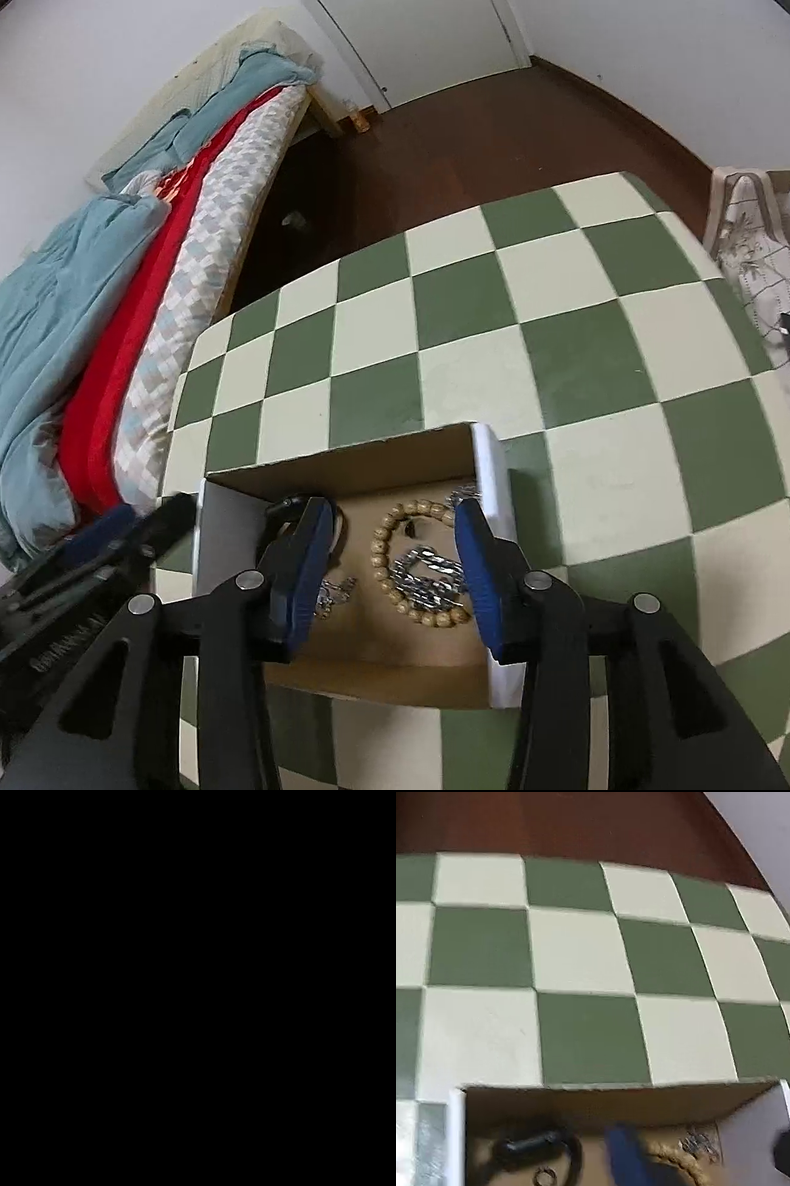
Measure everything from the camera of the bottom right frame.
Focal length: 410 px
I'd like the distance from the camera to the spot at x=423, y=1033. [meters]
approx. 0.236 m
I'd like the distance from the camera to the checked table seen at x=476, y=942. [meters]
approx. 0.287 m
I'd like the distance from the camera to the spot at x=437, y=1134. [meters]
approx. 0.205 m
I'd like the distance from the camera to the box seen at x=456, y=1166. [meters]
approx. 0.137 m
